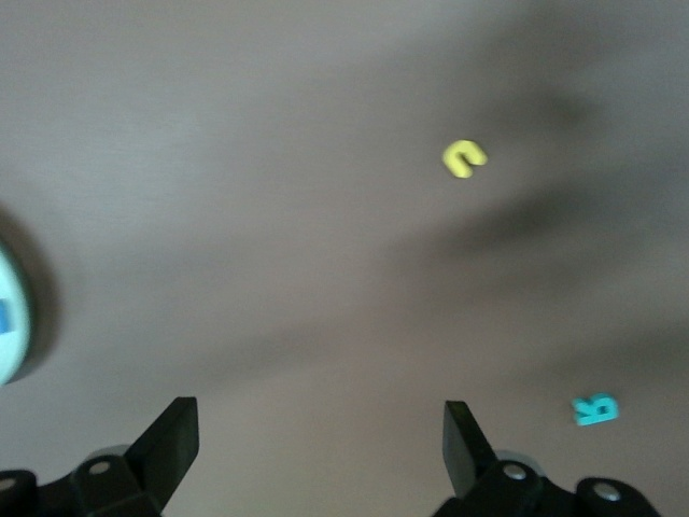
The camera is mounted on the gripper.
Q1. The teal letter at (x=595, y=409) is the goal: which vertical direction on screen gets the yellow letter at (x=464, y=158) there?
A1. Down

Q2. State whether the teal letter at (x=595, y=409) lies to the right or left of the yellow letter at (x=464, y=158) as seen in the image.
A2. Right

